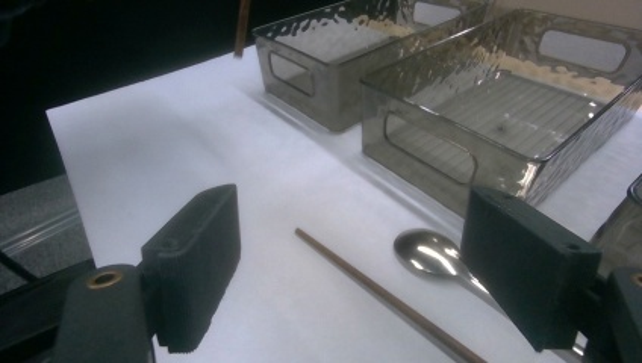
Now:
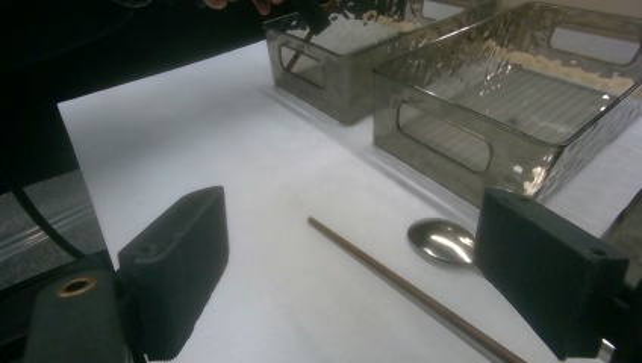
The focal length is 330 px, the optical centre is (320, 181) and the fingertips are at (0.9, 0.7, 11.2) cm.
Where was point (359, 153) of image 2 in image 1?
[348, 162]
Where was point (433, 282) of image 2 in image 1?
[417, 294]
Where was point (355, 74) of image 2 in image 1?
[343, 83]
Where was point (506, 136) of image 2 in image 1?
[489, 150]
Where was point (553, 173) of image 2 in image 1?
[536, 185]
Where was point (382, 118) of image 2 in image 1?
[370, 127]
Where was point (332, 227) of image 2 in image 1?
[319, 239]
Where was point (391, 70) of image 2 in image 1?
[378, 79]
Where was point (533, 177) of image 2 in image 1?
[517, 190]
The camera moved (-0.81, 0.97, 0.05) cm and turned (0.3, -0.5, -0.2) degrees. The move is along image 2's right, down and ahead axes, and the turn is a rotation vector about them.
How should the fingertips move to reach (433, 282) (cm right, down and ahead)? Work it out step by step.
Match in image 1: (417, 294)
Lens distortion: small
Without the rotation = (417, 294) rotated by (-0.3, 0.5, 0.2) degrees = (420, 297)
Shift in y = 297 − 282 = 15 px
Pixels from centre = 297 − 181 = 116 px
Depth = (focal length × move down − pixels from centre × move ahead) ÷ shift = (330 × 0.97 − 116 × 0.05) ÷ 15 = (320.1 − 5.8) ÷ 15 = 314.3 ÷ 15 = 21.0 cm
Right of the camera = (x − centre x) × depth ÷ focal length = (433 − 320) × 21.0 ÷ 330 = 7.2 cm
Down from the camera = (y − centre y) × depth ÷ focal length = (282 − 181) × 21.0 ÷ 330 = 6.4 cm
From the fingertips = (right, down, depth) − fingertips = (7.2, 6.4, 21.0) − (0.9, 0.7, 11.2) = (6.3, 5.7, 9.8) cm
Between the fingers? no
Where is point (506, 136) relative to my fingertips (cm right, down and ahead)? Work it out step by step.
Match in image 1: (489, 150)
Lens distortion: small
Without the rotation = (489, 150) rotated by (-0.3, 0.5, 0.2) degrees = (493, 152)
Shift in y = 152 − 136 = 16 px
Pixels from centre = 152 − 181 = -29 px
Depth = (focal length × move down − pixels from centre × move ahead) ÷ shift = (330 × 0.97 − (-29) × 0.05) ÷ 16 = (320.1 − (-1.45)) ÷ 16 = 321.55 ÷ 16 = 20.1 cm
Right of the camera = (x − centre x) × depth ÷ focal length = (506 − 320) × 20.1 ÷ 330 = 11.3 cm
Down from the camera = (y − centre y) × depth ÷ focal length = (136 − 181) × 20.1 ÷ 330 = -2.7 cm
From the fingertips = (right, down, depth) − fingertips = (11.3, -2.7, 20.1) − (0.9, 0.7, 11.2) = (10.4, -3.4, 8.9) cm
Between the fingers? no
